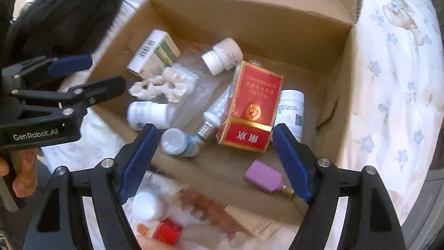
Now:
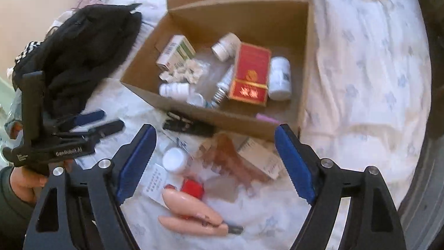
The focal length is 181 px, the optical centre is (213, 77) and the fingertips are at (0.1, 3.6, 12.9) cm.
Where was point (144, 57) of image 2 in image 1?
[112, 60]
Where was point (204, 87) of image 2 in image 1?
[187, 111]
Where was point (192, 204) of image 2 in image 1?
out of view
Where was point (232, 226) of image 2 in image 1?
out of view
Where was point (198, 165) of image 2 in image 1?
[175, 207]
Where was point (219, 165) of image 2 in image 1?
[201, 210]
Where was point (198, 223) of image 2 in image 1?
out of view
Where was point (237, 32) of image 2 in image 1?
[237, 37]
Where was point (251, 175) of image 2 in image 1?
[237, 227]
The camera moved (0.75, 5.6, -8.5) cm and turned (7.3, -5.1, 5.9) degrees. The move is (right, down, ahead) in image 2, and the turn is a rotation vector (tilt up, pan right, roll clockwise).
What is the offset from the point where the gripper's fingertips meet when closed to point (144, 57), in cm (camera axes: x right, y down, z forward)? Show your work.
Match in image 1: (112, 60)
Lens distortion: large, but it mostly cancels out here
Without the rotation = (112, 60) rotated by (-7.3, 5.1, -5.9) degrees = (132, 93)
Parallax in y = 93 − 57 = 36 px
Pixels from centre = 93 − 77 = 16 px
Depth = (focal length × move down − pixels from centre × move ahead) ÷ parallax = (181 × 5.6 − 16 × (-8.5)) ÷ 36 = (1013.6 − (-136)) ÷ 36 = 1149.6 ÷ 36 = 31.9 cm
Right of the camera ≈ -12.9 cm
Down from the camera ≈ -3.8 cm
Offset = (right, down, depth) − fingertips = (-12.9, -3.8, 31.9) − (0.1, 3.6, 12.9) = (-13.0, -7.4, 19.0) cm
Would closing now pinch that exact spot? no
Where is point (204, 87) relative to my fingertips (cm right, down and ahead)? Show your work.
Match in image 1: (187, 111)
Lens distortion: small
Without the rotation = (187, 111) rotated by (-7.3, 5.1, -5.9) degrees = (208, 137)
Parallax in y = 137 − 87 = 50 px
Pixels from centre = 137 − 77 = 60 px
Depth = (focal length × move down − pixels from centre × move ahead) ÷ parallax = (181 × 5.6 − 60 × (-8.5)) ÷ 50 = (1013.6 − (-510)) ÷ 50 = 1523.6 ÷ 50 = 30.5 cm
Right of the camera = (x − centre x) × depth ÷ focal length = (204 − 213) × 30.5 ÷ 181 = -1.5 cm
Down from the camera = (y − centre y) × depth ÷ focal length = (87 − 77) × 30.5 ÷ 181 = 1.7 cm
Offset = (right, down, depth) − fingertips = (-1.5, 1.7, 30.5) − (0.1, 3.6, 12.9) = (-1.6, -1.9, 17.6) cm
Would closing now pinch that exact spot? no
